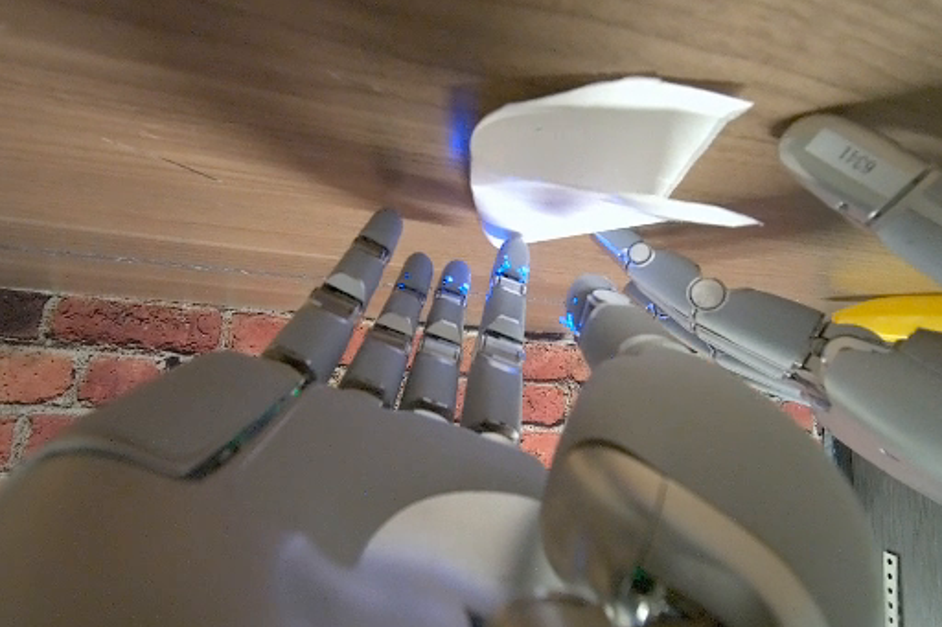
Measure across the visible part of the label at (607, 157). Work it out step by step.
Real size ~ 7.4 cm
Edge pixels: (470, 168), (705, 150)
Size in the image = sqrt((705 - 470)**2 + (168 - 150)**2) = 236 px
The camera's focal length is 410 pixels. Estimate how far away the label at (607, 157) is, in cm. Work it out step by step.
Distance = focal length * real size / size in the image = 410 * 7.4 / 236 = 12.9 cm
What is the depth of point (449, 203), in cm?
18.3
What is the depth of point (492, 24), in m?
0.088
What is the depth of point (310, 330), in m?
0.104
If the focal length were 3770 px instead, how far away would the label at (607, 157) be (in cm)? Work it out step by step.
Distance = focal length * real size / size in the image = 3770 * 7.4 / 236 = 118.2 cm
